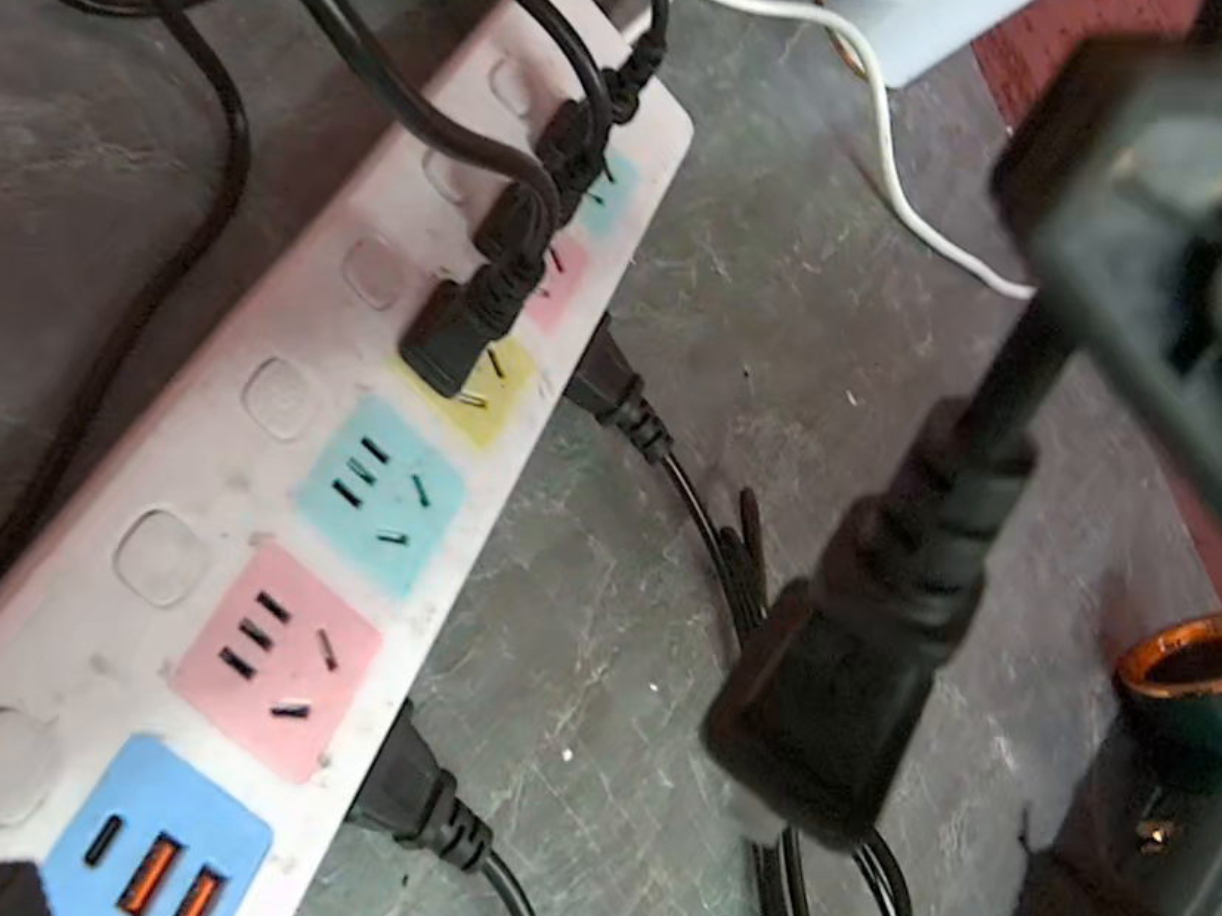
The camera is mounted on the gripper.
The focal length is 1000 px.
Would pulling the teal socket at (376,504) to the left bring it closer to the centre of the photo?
No.

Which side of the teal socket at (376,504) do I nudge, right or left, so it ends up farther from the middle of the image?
Right.

